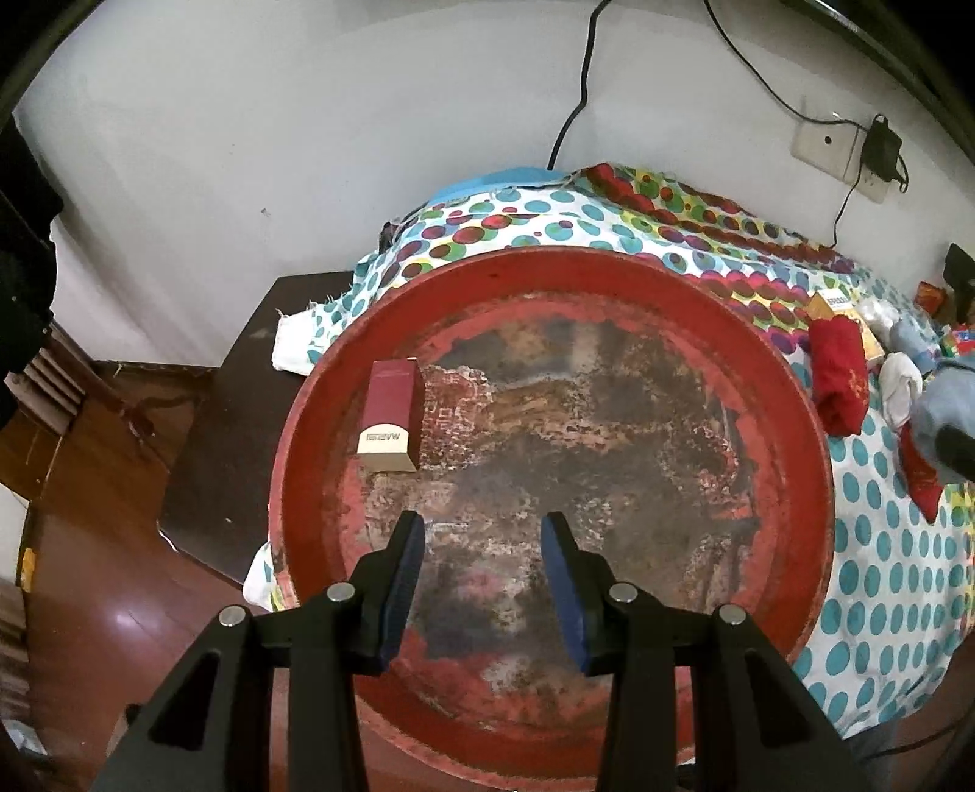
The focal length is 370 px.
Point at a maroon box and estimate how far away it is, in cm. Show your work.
Location: (393, 415)
Endpoints: (387, 471), (396, 359)
Apparent size = √((396 − 387)² + (471 − 359)²) = 112 px
Real size ≈ 6.6 cm
Depth = focal length × real size ÷ apparent size = 370 × 6.6 ÷ 112 = 21.8 cm
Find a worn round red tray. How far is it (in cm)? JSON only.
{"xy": [786, 390], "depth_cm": 18.2}
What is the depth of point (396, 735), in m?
0.112
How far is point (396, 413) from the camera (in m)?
0.200
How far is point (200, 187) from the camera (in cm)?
41.1
